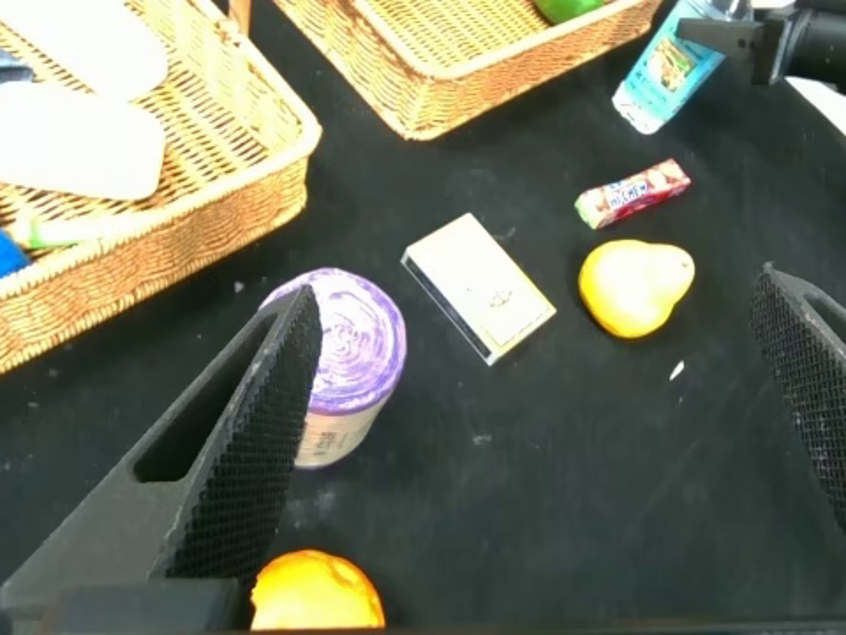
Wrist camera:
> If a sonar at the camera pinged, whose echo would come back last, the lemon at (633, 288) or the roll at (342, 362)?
the lemon
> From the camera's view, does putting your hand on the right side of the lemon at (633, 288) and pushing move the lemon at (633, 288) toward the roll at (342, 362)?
yes
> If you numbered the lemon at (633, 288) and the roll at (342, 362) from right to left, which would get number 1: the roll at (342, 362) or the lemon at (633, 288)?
the lemon
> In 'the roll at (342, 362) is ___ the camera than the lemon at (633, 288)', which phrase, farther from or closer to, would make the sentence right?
closer to
